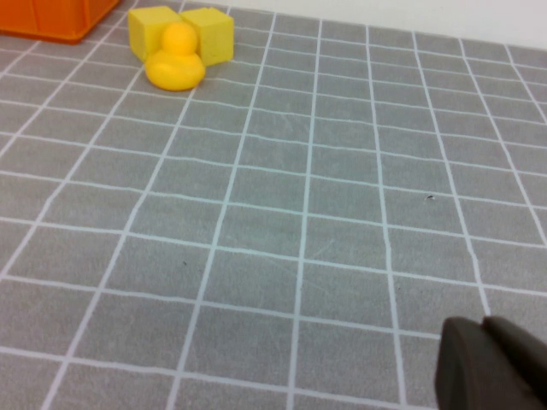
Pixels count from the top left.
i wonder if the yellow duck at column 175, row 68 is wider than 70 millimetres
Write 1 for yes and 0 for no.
0
